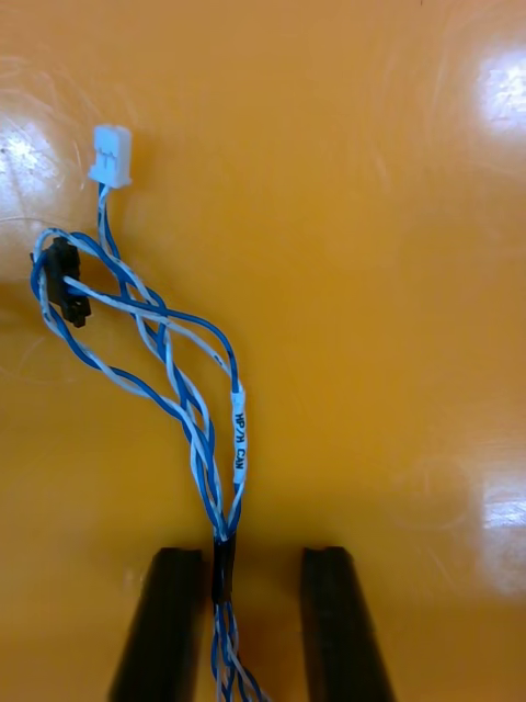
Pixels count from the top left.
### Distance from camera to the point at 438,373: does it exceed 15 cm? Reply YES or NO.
NO

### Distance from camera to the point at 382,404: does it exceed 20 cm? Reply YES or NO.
NO

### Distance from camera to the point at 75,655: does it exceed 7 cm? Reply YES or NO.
YES

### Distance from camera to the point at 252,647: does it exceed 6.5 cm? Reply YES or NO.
YES

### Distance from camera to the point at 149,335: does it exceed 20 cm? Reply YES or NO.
NO

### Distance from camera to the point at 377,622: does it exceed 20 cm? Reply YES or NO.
NO

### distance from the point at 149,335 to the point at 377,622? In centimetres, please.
8.9

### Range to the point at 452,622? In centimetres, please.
10.5

